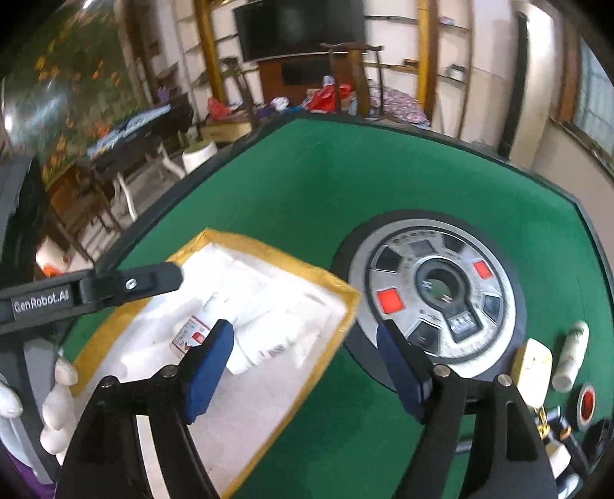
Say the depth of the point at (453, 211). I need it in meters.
The point at (453, 211) sits about 0.272m away.

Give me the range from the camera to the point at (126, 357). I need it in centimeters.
Close to 17.3cm.

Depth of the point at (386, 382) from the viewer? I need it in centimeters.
15.7cm from the camera.

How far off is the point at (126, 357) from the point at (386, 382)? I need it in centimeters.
24.6cm or so.

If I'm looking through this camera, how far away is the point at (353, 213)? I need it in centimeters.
Depth: 28.2cm.

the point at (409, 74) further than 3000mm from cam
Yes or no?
No

